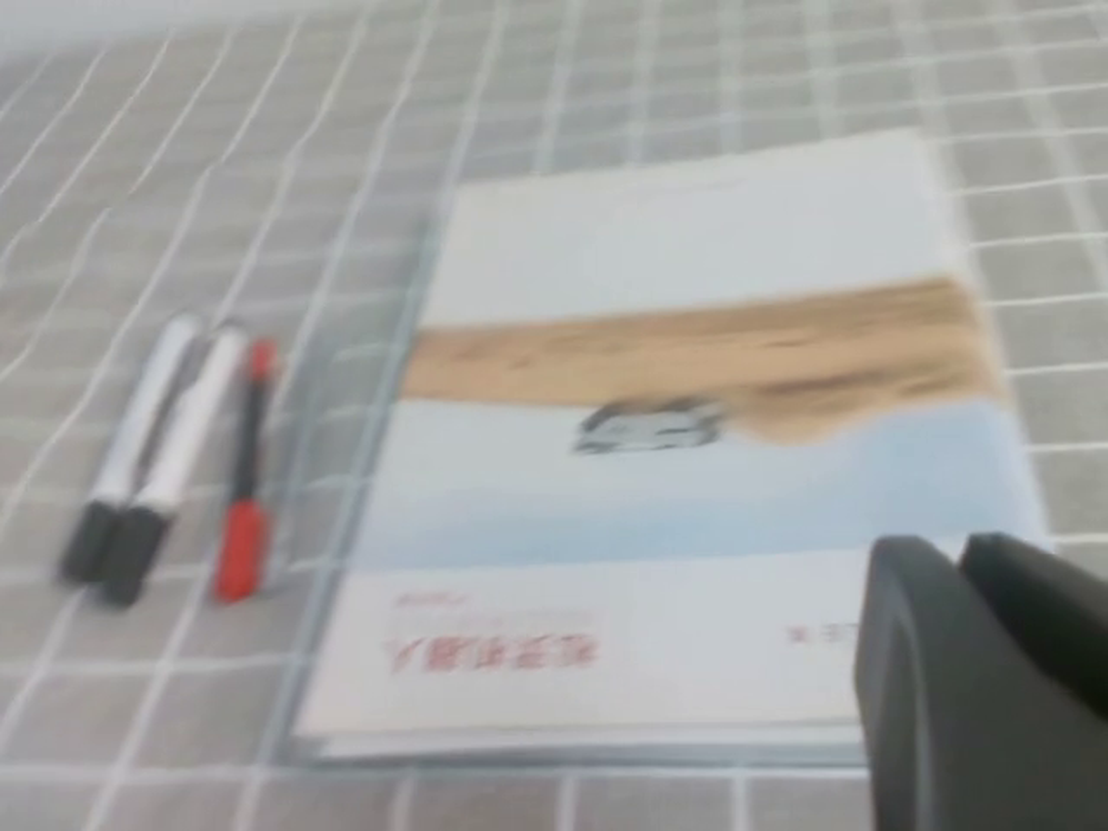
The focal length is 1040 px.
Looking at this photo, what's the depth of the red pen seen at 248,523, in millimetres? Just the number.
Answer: 384
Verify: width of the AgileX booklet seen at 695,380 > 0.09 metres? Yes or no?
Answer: Yes
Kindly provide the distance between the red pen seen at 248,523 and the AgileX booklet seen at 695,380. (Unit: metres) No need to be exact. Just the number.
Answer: 0.17
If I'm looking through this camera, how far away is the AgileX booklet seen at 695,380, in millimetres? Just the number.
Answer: 381
